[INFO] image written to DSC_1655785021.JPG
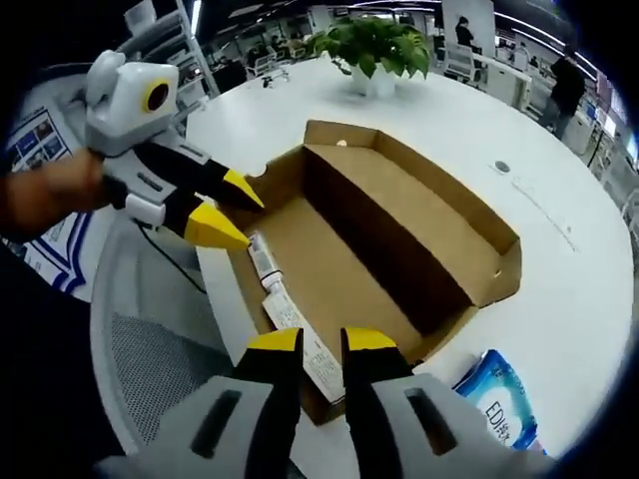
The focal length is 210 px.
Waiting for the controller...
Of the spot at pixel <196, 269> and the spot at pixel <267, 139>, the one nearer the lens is the spot at pixel <196, 269>.
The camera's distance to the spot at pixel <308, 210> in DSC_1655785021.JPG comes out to 13.0 inches.
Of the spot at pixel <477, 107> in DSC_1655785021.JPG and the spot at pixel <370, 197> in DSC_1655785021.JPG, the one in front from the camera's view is the spot at pixel <370, 197> in DSC_1655785021.JPG.
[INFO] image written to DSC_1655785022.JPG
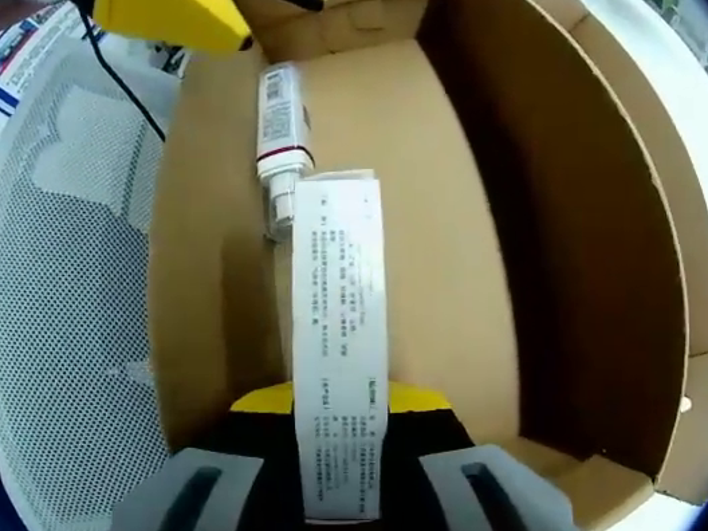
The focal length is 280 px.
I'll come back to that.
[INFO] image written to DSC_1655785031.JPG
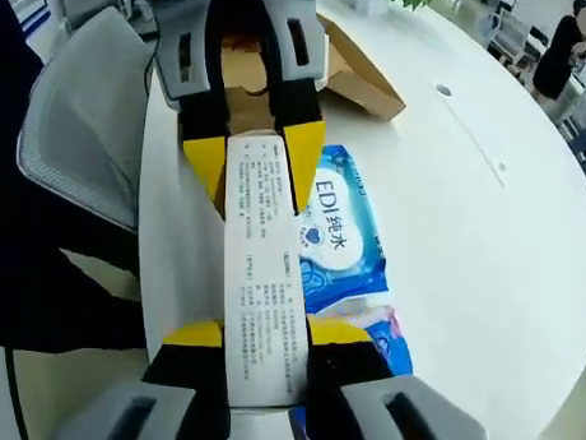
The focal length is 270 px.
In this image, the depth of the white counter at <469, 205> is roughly 13.3 inches.
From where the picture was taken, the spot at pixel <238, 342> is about 3.2 inches away.
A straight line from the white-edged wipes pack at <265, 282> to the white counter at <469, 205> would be 14.6 inches long.
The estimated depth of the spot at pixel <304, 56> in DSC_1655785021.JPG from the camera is 146.9 inches.
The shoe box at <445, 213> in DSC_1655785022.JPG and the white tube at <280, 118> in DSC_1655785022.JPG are 4.1 inches apart.
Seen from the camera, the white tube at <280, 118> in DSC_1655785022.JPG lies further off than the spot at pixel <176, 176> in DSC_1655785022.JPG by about 2.3 inches.
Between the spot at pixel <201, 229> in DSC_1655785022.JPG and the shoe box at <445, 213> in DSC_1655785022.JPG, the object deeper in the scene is the shoe box at <445, 213> in DSC_1655785022.JPG.
